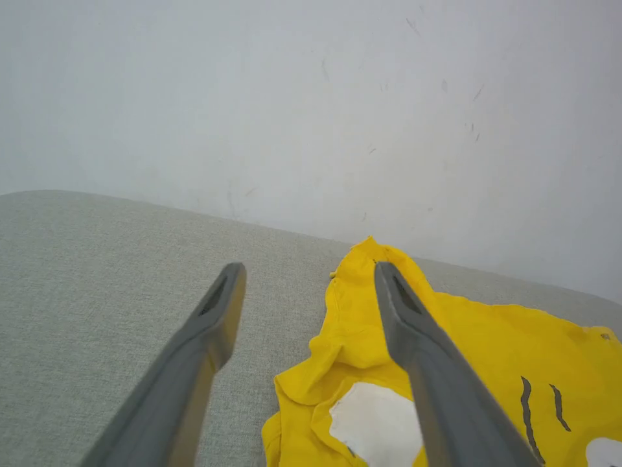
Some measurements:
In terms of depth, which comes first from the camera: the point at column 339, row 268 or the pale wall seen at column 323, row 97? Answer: It looks like the point at column 339, row 268 is nearer.
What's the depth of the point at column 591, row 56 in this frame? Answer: It's 50.7 centimeters away.
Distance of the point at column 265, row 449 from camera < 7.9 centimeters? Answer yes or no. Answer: no
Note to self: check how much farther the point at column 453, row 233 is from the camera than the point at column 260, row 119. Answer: About 12.2 centimeters.
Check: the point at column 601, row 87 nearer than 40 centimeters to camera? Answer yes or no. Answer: no
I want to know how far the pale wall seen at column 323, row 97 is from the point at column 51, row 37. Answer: About 42.6 centimeters, straight-line.
